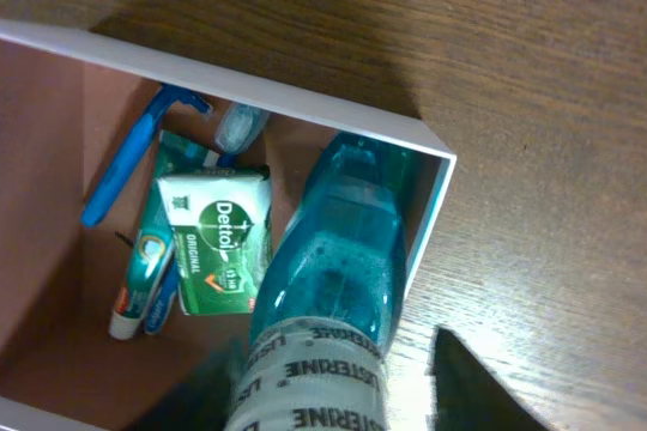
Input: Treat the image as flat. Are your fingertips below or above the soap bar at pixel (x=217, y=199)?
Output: below
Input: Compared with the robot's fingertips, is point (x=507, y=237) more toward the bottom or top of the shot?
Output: top
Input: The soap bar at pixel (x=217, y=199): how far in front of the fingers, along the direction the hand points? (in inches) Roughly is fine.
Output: 4 in
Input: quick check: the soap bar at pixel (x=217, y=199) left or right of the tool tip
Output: left
